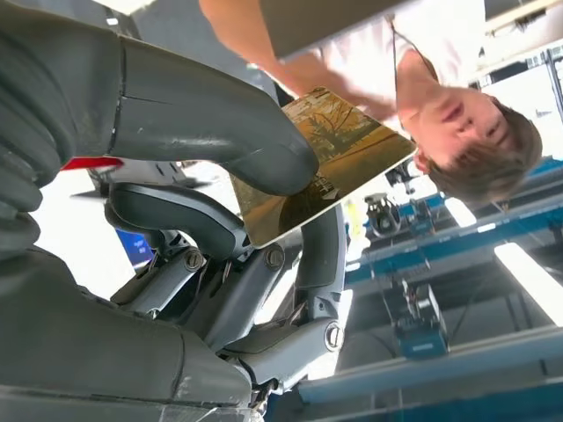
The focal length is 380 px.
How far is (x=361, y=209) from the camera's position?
2.11m

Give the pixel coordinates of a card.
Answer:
(325, 161)

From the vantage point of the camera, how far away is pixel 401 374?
2.19m

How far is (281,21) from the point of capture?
0.991ft

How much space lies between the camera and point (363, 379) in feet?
7.53

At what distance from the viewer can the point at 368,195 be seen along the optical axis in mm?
2007
